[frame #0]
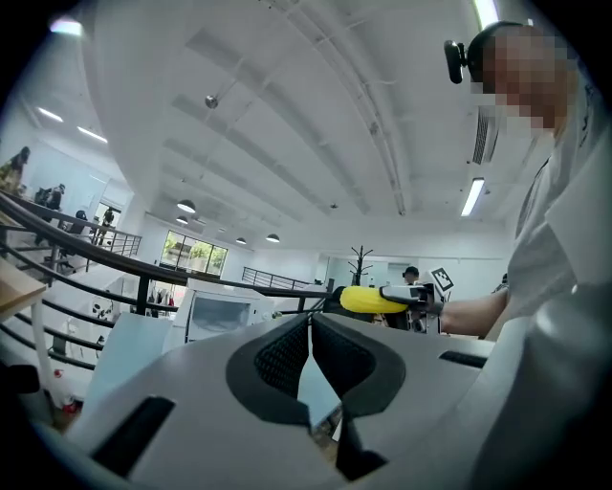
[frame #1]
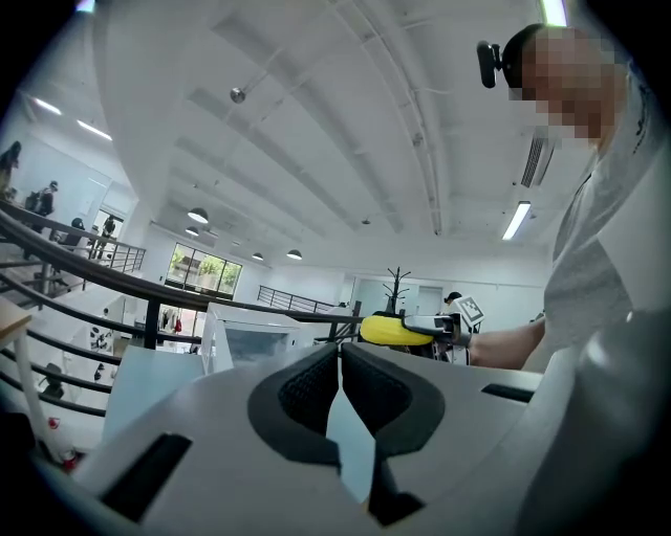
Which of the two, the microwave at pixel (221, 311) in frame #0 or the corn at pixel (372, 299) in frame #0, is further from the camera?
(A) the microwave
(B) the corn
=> A
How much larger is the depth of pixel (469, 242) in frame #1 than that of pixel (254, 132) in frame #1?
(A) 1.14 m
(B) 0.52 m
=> A
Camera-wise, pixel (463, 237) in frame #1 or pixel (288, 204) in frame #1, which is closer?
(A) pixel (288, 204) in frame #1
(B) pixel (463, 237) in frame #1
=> B
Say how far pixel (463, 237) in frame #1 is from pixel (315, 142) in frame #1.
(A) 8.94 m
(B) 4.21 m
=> B
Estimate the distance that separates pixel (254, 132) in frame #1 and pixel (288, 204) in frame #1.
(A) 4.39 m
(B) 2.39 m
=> B
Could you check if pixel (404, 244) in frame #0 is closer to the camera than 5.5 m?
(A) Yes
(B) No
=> A
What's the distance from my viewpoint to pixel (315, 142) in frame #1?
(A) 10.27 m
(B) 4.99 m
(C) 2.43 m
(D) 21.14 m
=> C
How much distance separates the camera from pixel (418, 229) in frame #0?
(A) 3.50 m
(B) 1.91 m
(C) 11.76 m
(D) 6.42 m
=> A
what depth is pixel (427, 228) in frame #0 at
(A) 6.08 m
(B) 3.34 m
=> B
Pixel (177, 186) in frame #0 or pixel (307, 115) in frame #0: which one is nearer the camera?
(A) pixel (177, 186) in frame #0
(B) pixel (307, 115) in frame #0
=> B
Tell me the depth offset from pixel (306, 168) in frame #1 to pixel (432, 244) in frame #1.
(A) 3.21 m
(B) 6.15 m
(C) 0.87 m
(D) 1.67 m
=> C
